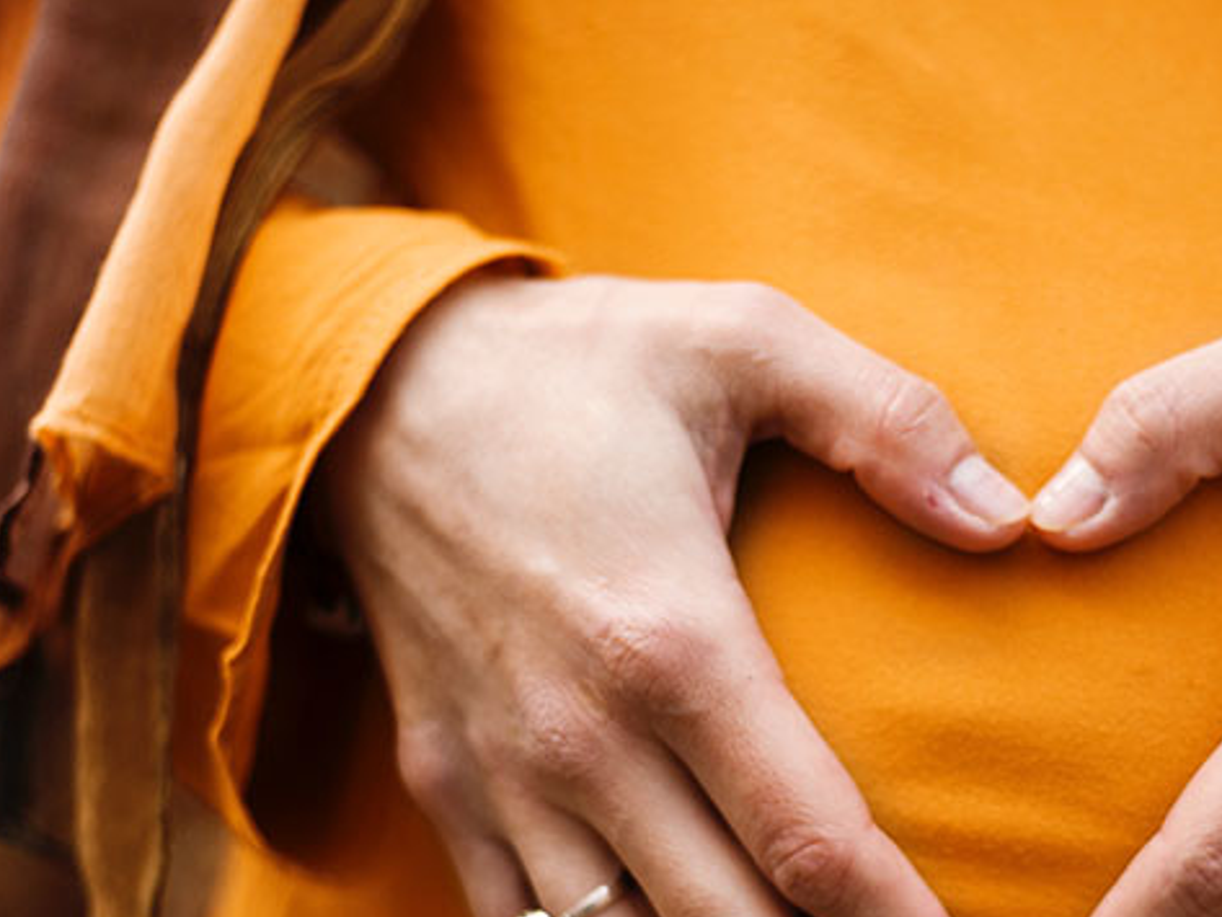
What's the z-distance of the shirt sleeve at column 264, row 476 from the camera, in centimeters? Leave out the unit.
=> 48.1
